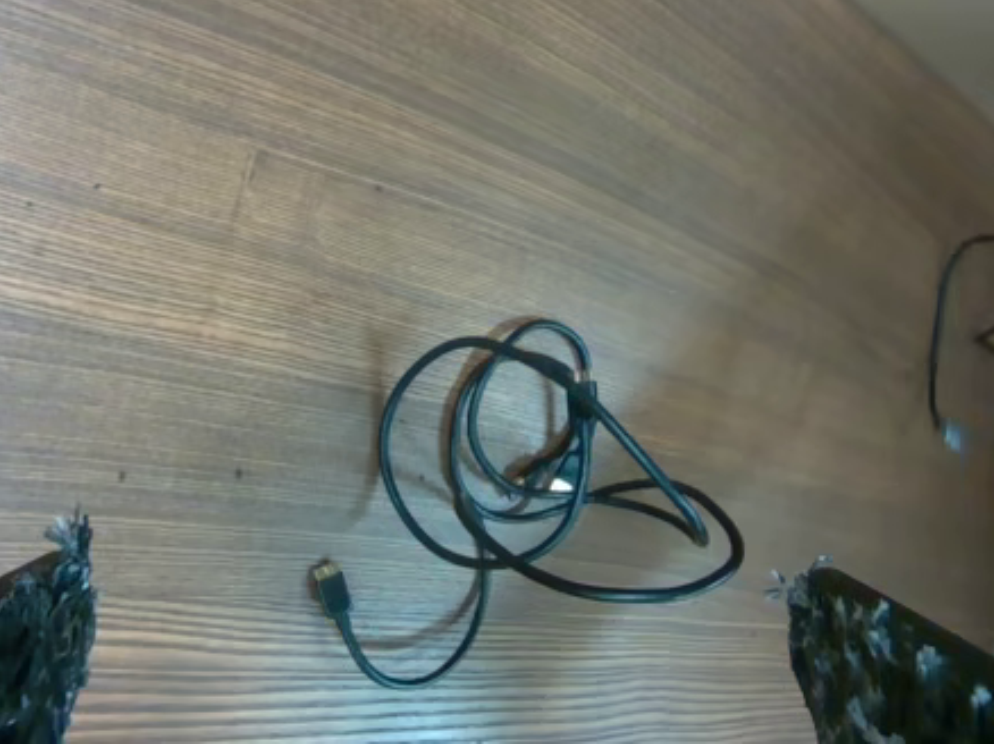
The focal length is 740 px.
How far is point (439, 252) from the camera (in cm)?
41.0
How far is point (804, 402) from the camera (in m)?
0.600
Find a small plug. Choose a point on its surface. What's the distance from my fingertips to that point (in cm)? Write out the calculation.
Where the fingertips would meet: at (445, 598), depth ≈ 9.5 cm
Small plug: at (332, 588), depth ≈ 39.2 cm
Ahead = object depth - fingertip depth = 39.2 - 9.5 = 29.7 cm
Right of the fingertips ≈ -6.3 cm
Down from the fingertips ≈ 10.0 cm
Total distance = √(ahead² + right² + down²) = √(29.7² + (-6.3)² + 10.0²) = 32.0 cm
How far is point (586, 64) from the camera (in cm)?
45.1
